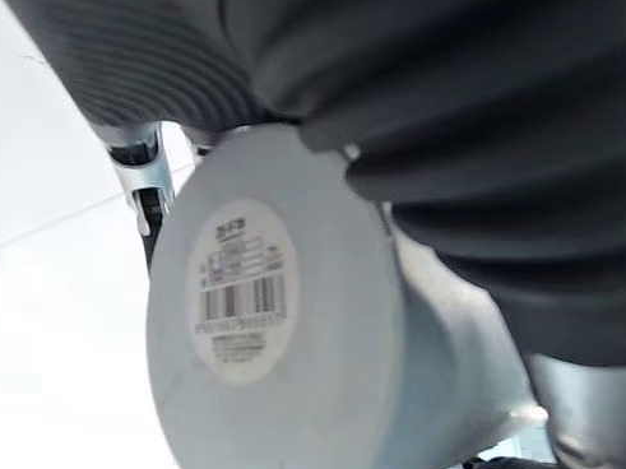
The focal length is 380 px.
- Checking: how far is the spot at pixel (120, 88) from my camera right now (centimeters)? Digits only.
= 9.0
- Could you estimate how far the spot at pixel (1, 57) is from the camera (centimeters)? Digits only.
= 40.2
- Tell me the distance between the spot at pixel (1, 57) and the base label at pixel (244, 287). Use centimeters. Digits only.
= 49.3
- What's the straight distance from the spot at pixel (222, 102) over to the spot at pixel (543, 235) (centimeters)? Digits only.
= 6.3
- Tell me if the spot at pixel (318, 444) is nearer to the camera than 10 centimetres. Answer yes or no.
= Yes.
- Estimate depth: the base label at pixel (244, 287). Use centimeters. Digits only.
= 8.0
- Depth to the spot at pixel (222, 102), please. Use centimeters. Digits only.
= 8.0
